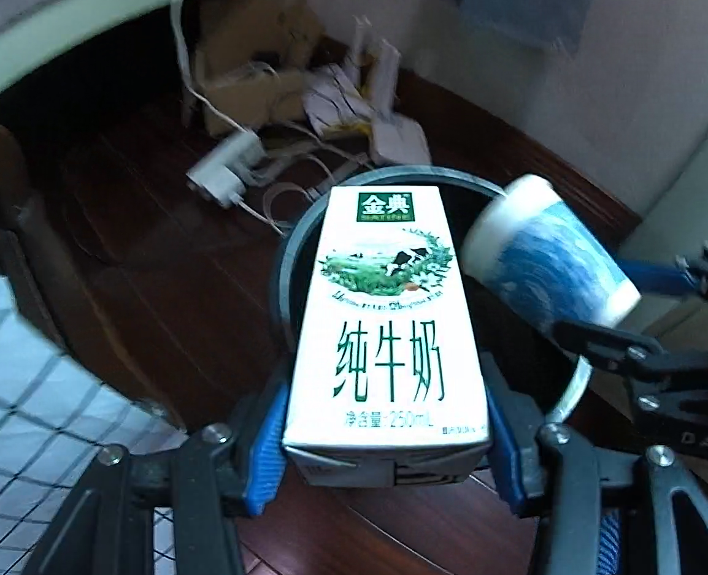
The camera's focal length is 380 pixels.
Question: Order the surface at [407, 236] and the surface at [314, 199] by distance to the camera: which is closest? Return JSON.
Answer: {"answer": "surface at [407, 236]"}

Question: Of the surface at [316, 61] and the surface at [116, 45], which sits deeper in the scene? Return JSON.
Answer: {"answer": "surface at [316, 61]"}

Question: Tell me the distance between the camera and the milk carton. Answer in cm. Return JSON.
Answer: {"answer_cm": 10.8}

